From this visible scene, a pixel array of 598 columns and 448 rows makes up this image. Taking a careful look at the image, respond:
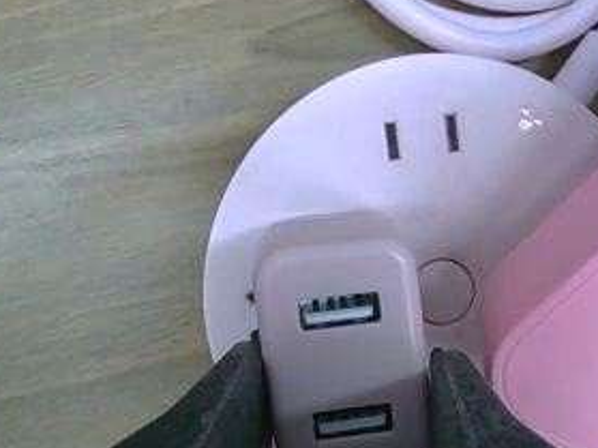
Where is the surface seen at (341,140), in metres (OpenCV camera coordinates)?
(0.010, -0.018, 0.187)

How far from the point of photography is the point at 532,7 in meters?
0.199

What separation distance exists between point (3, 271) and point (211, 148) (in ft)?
0.182

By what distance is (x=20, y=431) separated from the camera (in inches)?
8.01

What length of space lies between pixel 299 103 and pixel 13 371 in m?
0.092

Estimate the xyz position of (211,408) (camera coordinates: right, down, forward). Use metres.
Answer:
(-0.011, 0.024, 0.111)

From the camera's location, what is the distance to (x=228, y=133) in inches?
7.91

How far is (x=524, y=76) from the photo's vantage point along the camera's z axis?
0.188 m

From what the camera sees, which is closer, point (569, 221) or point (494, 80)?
point (569, 221)

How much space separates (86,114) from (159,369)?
0.062m

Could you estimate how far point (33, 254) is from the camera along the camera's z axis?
20.1 cm

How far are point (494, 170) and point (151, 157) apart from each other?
0.260ft

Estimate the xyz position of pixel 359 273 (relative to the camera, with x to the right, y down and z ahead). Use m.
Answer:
(0.010, 0.008, 0.131)

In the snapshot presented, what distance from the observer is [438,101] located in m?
0.187

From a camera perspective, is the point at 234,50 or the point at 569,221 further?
the point at 234,50

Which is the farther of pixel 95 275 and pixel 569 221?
pixel 95 275

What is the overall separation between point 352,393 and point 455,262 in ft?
0.209

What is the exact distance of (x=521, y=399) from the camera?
147 millimetres

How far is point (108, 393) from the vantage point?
203mm

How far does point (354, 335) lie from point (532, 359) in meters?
0.037

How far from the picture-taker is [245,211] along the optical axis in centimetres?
18.9
